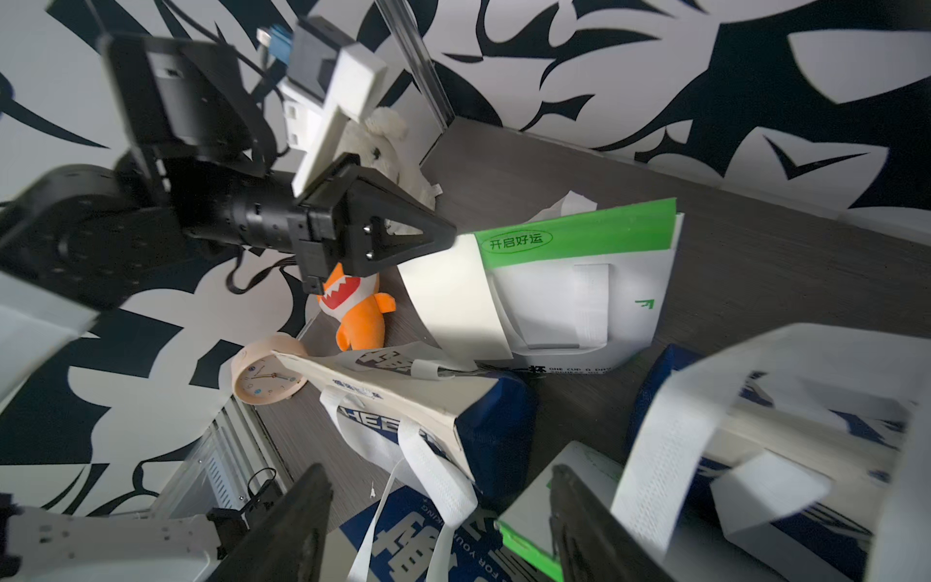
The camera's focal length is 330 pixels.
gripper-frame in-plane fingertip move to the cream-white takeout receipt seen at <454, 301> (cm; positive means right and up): 0.3, -4.9
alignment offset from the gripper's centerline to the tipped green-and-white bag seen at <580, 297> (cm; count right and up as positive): 10.5, -3.2
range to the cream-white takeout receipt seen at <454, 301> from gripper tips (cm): 20.1
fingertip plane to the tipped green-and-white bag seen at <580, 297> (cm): 17.3
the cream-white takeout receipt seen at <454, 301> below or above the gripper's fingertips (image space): above
